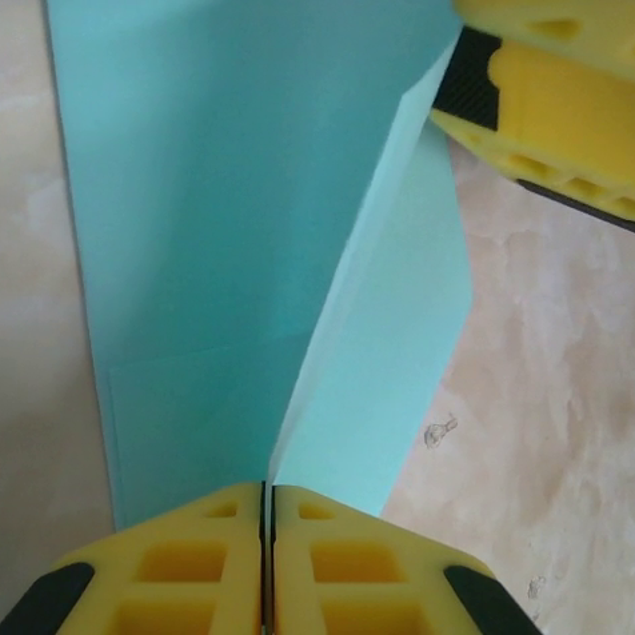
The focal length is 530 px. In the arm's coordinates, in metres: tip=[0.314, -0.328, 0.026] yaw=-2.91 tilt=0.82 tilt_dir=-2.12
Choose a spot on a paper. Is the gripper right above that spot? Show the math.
Paper: at (227, 118)
Where the gripper would land: (237, 499)
Gap right in the picture: about -0.005 m
Gap up in the picture: about 0.074 m
Picture right, in the arm's axes = (cos(yaw), sin(yaw)) = (cos(-2.91), sin(-2.91)) = (-0.973, -0.230)
Picture up, in the arm's axes = (-sin(yaw), cos(yaw)) = (0.230, -0.973)
Move = gap right * picture right + gap up * picture up = -0.005 * (-0.973, -0.230) + 0.074 * (0.230, -0.973) = (0.022, -0.071) m
New position = tip + move = (0.314, -0.328) + (0.022, -0.071) = (0.336, -0.399) m
Distance to move = sqrt(0.022^2 + (-0.071)^2) = 0.074 m
Lined up (within 0.02 m)? 0.074 >= 0.02, so no
